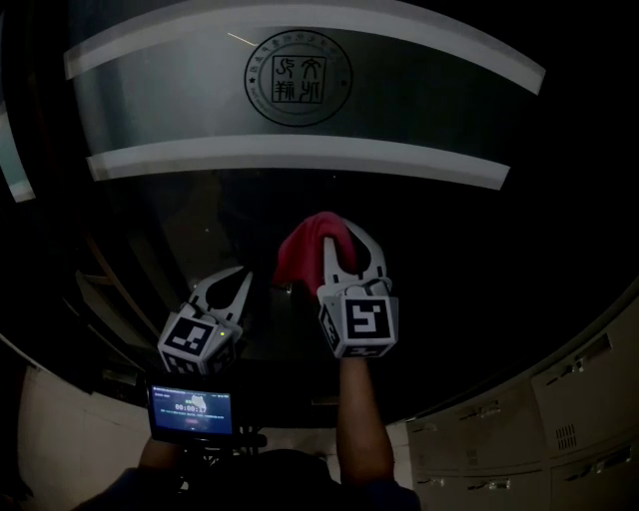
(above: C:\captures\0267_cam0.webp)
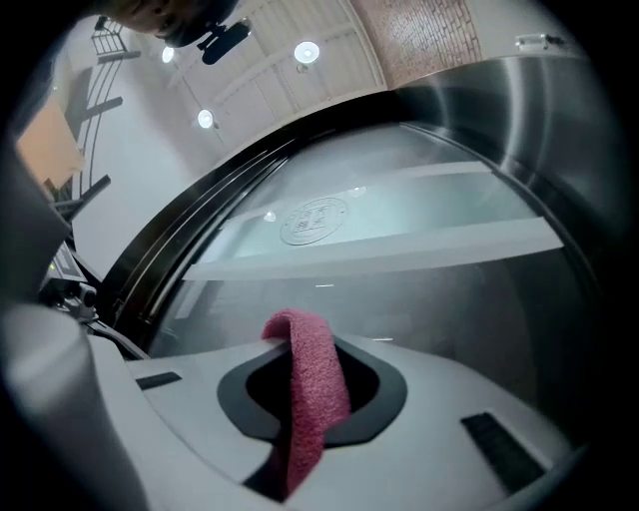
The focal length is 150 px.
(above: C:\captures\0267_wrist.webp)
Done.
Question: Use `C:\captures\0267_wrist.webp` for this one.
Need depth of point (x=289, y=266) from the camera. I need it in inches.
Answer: 7.1 inches.

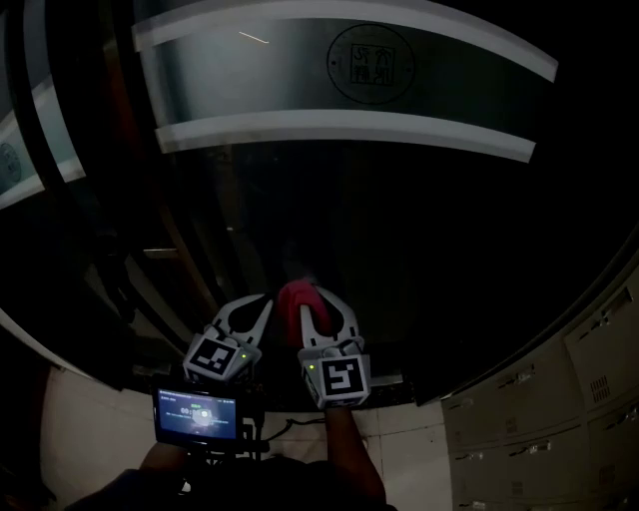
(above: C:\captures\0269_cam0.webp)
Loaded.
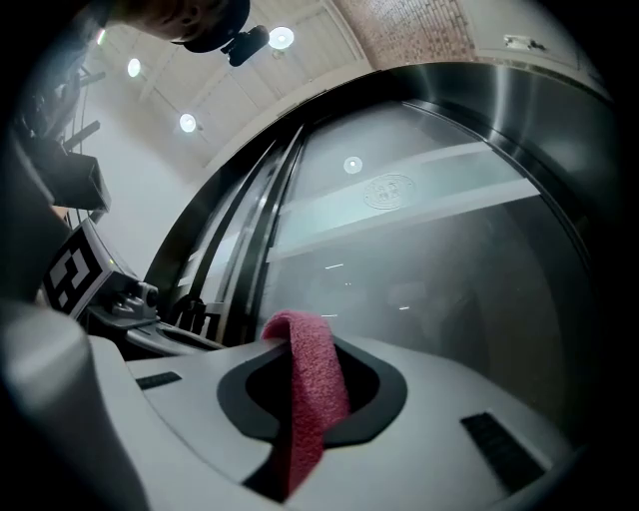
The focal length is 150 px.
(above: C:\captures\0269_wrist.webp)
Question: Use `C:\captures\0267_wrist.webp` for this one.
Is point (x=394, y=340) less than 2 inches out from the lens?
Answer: No.

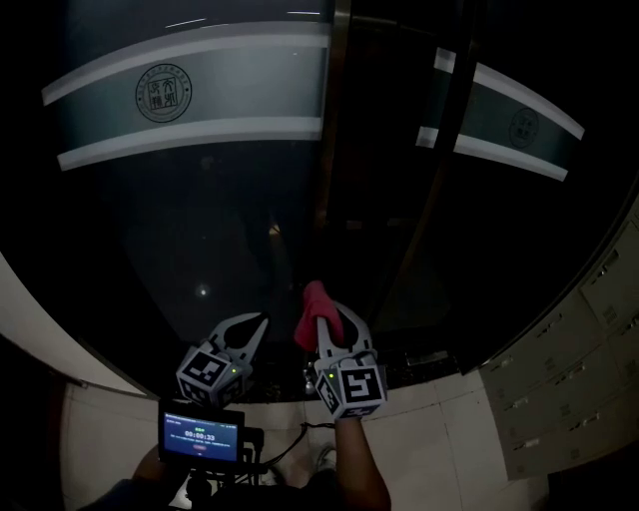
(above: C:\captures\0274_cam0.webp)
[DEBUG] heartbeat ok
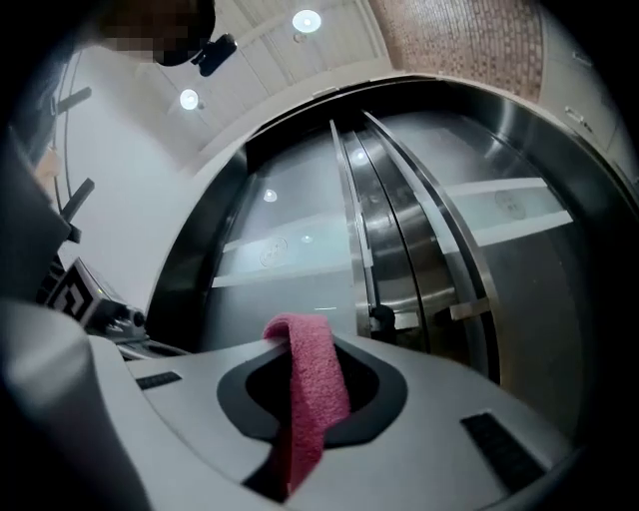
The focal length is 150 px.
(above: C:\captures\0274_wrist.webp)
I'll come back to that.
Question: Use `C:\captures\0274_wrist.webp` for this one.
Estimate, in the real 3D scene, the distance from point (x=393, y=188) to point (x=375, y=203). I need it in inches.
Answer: 3.7 inches.

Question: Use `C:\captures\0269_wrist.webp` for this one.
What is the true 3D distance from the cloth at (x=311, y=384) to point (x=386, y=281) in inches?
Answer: 7.9 inches.

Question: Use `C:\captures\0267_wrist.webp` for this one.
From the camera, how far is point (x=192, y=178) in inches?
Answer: 132.8 inches.

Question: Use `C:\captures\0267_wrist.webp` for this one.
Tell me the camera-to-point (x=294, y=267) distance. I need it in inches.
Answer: 6.9 inches.

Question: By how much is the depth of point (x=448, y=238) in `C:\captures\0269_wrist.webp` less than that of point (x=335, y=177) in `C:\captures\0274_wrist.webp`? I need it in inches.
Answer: 16.7 inches.

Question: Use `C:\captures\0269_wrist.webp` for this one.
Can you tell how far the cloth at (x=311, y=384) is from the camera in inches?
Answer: 2.3 inches.

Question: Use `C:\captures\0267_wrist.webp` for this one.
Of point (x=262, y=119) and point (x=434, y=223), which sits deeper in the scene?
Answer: Point (x=262, y=119).

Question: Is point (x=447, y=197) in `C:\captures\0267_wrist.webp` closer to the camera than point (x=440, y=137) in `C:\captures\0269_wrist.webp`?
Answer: Yes.

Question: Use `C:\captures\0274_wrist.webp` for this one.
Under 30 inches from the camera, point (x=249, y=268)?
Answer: Yes.

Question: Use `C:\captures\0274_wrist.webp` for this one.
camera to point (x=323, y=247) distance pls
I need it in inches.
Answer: 18.3 inches.

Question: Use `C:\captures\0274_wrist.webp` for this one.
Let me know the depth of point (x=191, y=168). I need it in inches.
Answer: 119.0 inches.

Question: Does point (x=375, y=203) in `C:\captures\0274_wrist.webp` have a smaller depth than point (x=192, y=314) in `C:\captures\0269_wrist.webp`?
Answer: No.

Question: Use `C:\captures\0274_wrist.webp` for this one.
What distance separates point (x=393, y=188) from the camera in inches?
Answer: 18.0 inches.

